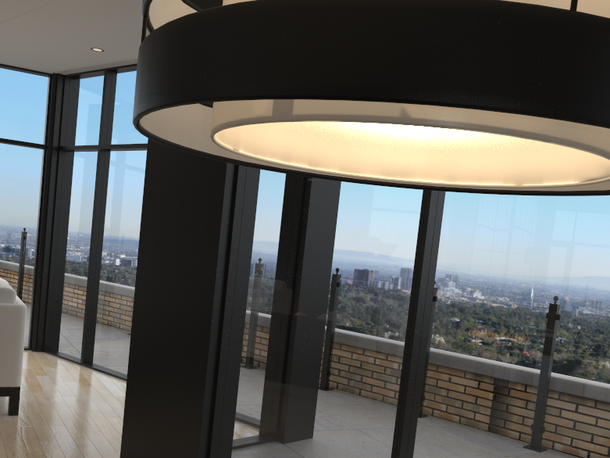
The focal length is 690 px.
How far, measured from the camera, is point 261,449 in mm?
3285

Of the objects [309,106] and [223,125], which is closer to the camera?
[309,106]

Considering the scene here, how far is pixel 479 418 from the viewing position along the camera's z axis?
259 cm

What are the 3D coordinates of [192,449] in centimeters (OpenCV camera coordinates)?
(-58, 113, 343)

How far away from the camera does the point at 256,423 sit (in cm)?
332

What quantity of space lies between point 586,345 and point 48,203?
222 inches

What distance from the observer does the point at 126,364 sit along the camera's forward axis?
5948 mm

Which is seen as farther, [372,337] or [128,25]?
[128,25]

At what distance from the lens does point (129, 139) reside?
6161mm

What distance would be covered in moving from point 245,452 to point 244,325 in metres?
0.64

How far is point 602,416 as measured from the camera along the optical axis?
2310 mm

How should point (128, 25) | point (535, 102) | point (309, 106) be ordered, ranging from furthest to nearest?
point (128, 25)
point (309, 106)
point (535, 102)

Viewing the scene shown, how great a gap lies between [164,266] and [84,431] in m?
1.41

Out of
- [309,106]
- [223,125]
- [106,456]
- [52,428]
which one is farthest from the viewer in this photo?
[52,428]

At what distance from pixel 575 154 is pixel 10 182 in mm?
6897

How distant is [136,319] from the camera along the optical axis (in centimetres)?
381

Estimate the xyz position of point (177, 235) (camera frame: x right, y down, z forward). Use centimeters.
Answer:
(-67, 4, 363)

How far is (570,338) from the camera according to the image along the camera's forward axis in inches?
94.8

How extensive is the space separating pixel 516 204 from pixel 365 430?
113cm

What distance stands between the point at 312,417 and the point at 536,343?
111 cm

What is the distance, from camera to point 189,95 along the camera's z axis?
51 cm

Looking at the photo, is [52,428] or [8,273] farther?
[8,273]

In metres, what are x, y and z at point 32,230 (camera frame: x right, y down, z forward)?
(-2.72, 0.02, 6.82)
